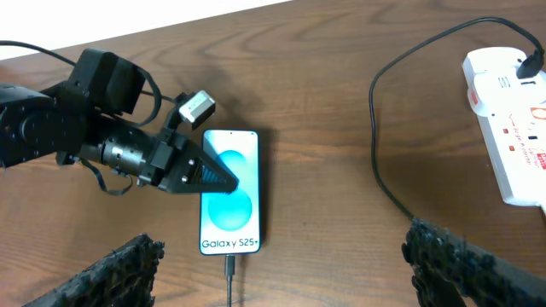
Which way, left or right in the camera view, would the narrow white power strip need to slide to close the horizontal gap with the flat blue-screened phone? Left.
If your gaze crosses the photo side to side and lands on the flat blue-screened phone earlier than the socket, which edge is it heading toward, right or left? Right.
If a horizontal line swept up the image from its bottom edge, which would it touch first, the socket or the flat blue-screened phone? The flat blue-screened phone.
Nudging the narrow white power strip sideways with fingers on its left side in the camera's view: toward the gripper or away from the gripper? Away from the gripper.
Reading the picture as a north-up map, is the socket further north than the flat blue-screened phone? Yes.
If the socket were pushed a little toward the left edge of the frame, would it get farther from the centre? No.
